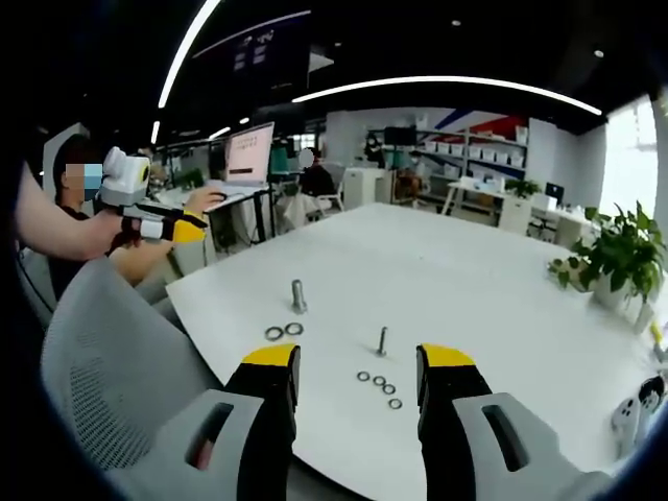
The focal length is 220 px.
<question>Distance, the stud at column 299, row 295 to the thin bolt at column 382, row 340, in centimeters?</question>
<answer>18.3 centimeters</answer>
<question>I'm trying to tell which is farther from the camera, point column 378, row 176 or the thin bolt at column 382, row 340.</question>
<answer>point column 378, row 176</answer>
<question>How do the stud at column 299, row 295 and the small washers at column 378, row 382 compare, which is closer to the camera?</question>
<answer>the small washers</answer>
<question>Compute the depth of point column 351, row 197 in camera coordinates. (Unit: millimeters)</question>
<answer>3940 millimeters</answer>
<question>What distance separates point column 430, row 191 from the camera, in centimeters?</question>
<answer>512.6 centimeters</answer>
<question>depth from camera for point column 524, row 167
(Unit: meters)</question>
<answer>3.526 meters</answer>
